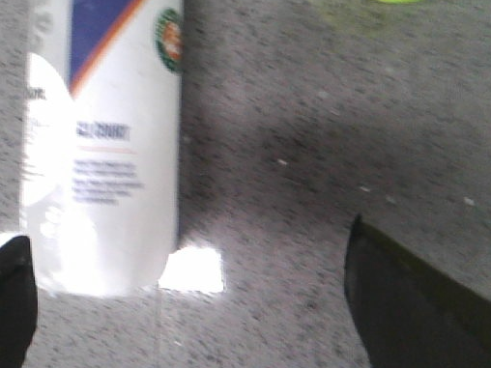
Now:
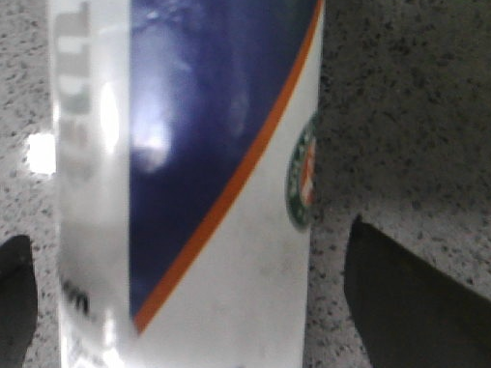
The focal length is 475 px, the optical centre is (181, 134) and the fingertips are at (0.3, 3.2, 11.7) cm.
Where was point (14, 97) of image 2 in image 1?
[6, 40]
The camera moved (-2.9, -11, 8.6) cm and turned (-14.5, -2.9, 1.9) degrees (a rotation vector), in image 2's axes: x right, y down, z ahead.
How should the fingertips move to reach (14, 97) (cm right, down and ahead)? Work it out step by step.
Match in image 1: (6, 40)
Lens distortion: small
Corrected for the turn = (6, 40) rotated by (14.5, 2.9, -1.9) degrees = (14, -85)
Shift in y = -85 - 97 = -182 px
Pixels from centre = -85 - 134 = -219 px
Depth = (focal length * move down - pixels from centre * move ahead) / shift = (475 * (-11) - (-219) * 8.6) / (-182) = (-5225 - (-1883.4)) / (-182) = -3341.6 / (-182) = 18.4 cm
Right of the camera = (x - centre x) * depth / focal length = (14 - 181) * 18.4 / 475 = -6.5 cm
Down from the camera = (y - centre y) * depth / focal length = (97 - 134) * 18.4 / 475 = -1.4 cm
From the fingertips = (right, down, depth) - fingertips = (-6.5, -1.4, 18.4) - (0.3, 3.2, 11.7) = (-6.8, -4.6, 6.7) cm
Would the fingertips close on that exact spot? no
